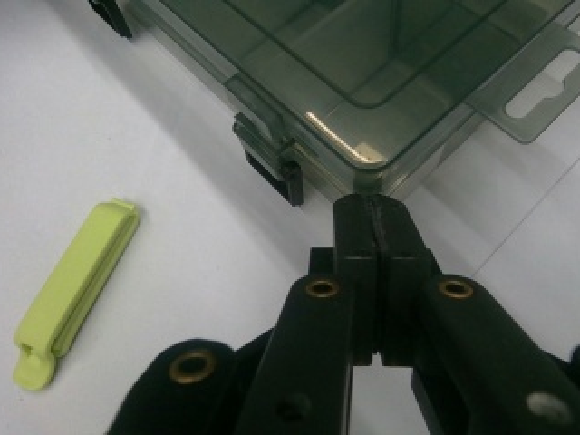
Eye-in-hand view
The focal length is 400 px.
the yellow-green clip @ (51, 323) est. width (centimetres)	1.5
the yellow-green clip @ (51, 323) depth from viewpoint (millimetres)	124
